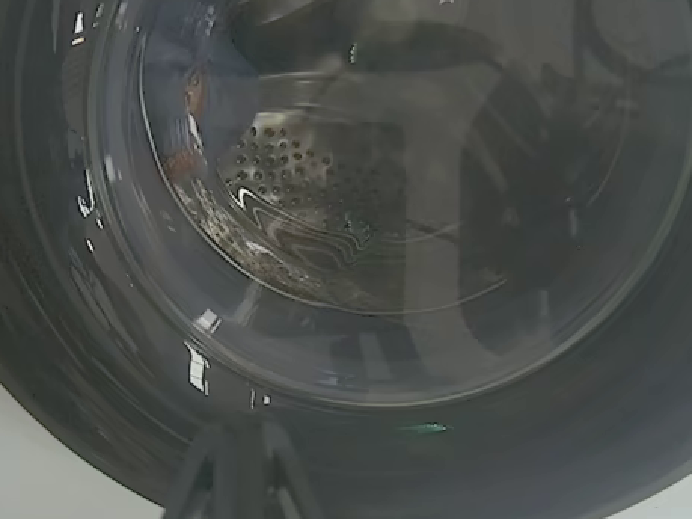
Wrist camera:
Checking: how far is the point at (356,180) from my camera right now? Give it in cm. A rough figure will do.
39
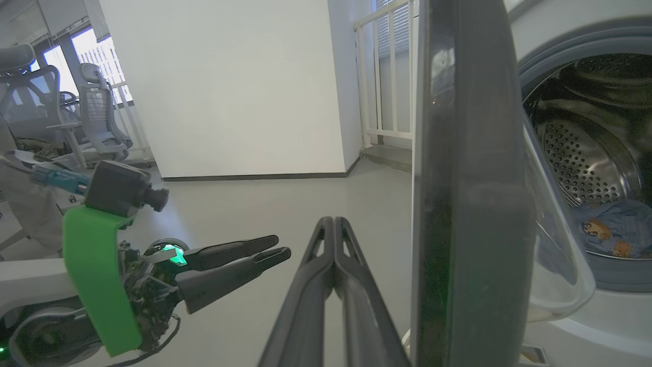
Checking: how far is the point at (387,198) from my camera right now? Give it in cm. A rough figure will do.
126
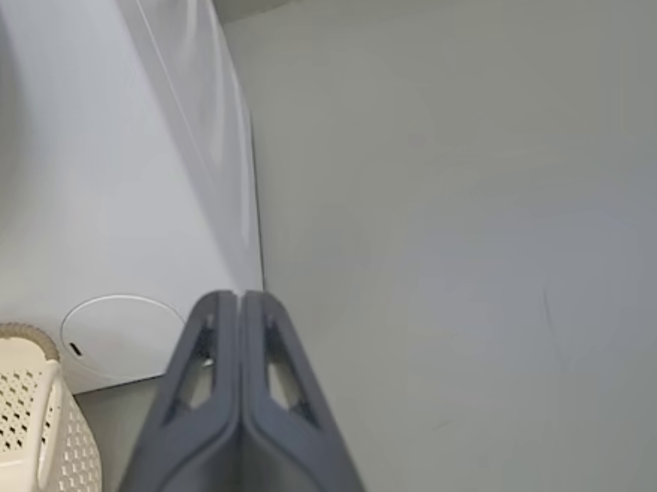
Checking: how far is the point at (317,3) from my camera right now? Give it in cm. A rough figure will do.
115
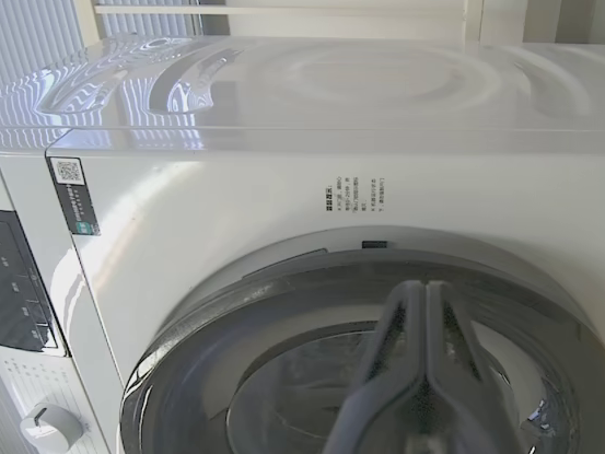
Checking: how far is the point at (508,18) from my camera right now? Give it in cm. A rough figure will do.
106
